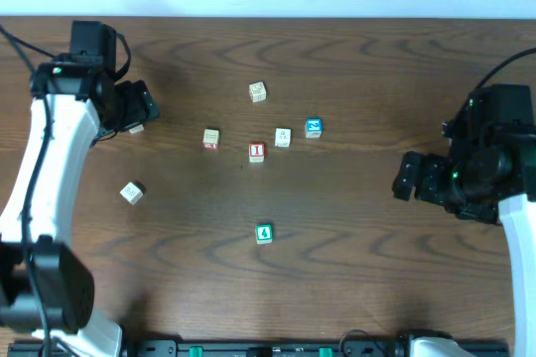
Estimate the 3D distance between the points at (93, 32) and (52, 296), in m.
0.343
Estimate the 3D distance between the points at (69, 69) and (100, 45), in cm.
8.6
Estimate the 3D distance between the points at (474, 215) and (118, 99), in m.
0.520
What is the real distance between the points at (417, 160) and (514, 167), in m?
0.196
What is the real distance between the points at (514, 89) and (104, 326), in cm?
59.8
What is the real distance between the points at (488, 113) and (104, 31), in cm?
49.5
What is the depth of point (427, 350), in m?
0.635
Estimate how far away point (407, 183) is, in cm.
61.7
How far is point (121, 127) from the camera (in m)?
0.714
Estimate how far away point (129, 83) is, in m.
0.718
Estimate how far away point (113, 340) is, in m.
0.664
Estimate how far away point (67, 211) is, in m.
0.479
